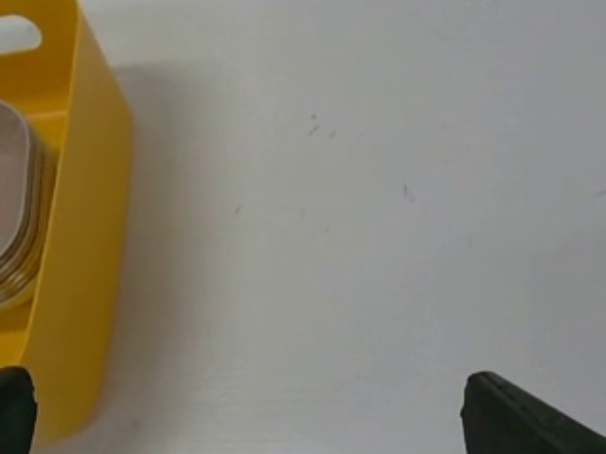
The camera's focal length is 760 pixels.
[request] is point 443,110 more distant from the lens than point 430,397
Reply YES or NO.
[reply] YES.
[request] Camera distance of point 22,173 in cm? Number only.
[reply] 51.4
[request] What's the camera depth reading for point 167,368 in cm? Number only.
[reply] 48.2
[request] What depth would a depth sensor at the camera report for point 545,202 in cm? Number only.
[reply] 48.7
